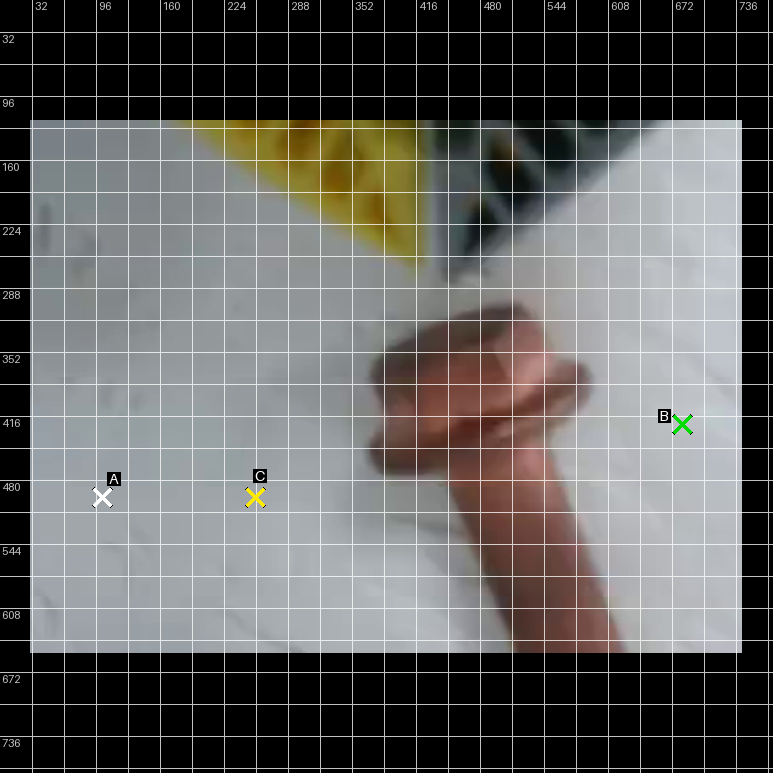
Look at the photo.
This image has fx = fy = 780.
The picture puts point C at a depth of 0.137 metres.
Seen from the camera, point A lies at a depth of 0.136 metres.
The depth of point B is 0.135 metres.
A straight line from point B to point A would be 0.102 metres long.
